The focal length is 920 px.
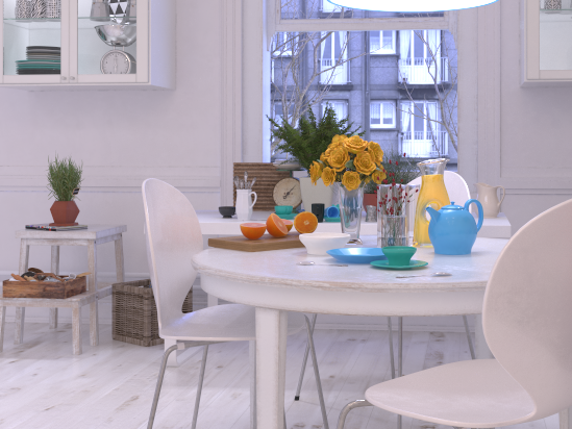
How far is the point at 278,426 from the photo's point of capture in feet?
7.30

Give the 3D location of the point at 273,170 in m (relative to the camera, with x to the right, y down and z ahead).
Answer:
(-0.06, -0.22, 4.53)

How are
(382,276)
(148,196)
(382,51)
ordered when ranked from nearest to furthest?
(382,276) < (148,196) < (382,51)

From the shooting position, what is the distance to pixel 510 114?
4.58m

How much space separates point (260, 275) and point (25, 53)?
2888 mm

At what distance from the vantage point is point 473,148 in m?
4.67

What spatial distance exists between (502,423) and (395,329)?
3.07 metres

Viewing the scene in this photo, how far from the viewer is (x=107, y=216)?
5.04 meters

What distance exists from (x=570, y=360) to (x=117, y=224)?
3634mm

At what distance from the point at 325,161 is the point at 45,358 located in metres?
1.95

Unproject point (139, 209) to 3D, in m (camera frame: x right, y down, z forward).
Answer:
(-0.78, -0.03, 5.00)

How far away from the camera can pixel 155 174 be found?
4.96 metres

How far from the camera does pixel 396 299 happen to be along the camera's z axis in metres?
2.08

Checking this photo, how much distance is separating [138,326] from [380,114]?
4.11 metres

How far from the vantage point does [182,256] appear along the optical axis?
278 cm

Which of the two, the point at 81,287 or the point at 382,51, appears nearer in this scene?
the point at 81,287

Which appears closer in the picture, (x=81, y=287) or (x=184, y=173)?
(x=81, y=287)

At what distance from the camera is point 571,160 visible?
4.54 m

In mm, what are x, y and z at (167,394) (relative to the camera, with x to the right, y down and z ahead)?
(-443, 673, 3593)

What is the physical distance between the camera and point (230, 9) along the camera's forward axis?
4.82m

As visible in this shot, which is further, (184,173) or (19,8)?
(184,173)

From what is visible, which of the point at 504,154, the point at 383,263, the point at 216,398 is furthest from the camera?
the point at 504,154

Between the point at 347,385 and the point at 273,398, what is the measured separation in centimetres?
148
